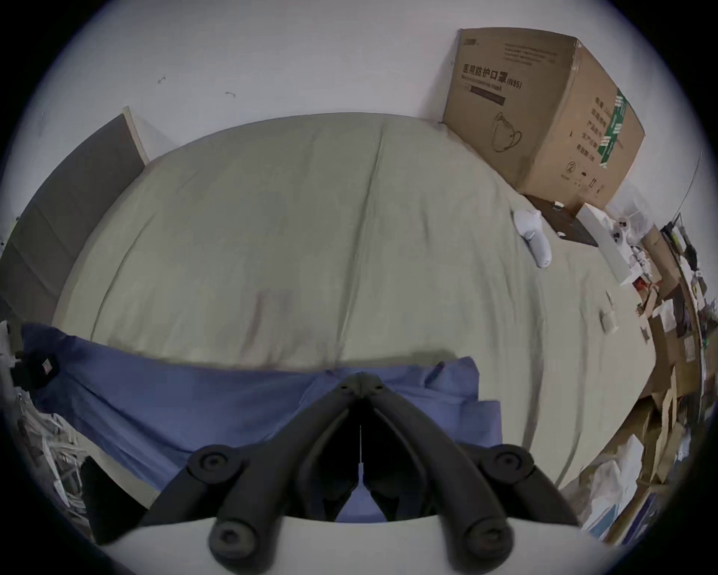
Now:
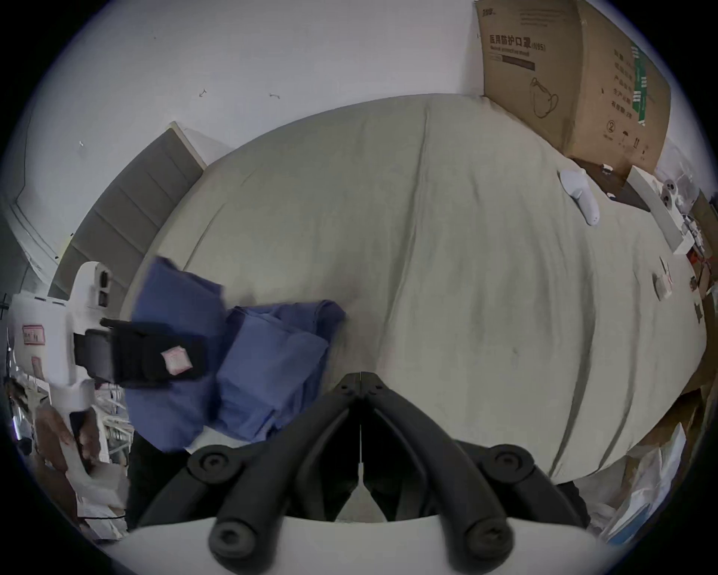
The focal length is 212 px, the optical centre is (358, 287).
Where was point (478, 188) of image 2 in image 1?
[429, 222]
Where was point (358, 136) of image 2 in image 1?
[308, 150]
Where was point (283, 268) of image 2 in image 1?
[211, 301]
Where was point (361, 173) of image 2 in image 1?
[305, 193]
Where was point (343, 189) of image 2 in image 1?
[283, 210]
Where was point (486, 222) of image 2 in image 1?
[436, 261]
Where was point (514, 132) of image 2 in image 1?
[468, 163]
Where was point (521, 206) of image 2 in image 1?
[472, 244]
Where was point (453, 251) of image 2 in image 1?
[399, 294]
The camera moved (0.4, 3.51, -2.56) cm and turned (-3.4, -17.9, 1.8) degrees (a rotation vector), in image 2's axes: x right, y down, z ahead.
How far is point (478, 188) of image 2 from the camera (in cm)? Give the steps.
Same point in image 1: (429, 222)
Lens distortion: too large to triangulate
Estimated depth ~ 27.9 cm
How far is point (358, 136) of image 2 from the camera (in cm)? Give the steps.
Same point in image 1: (308, 150)
Lens distortion: too large to triangulate
Estimated depth ~ 46.3 cm
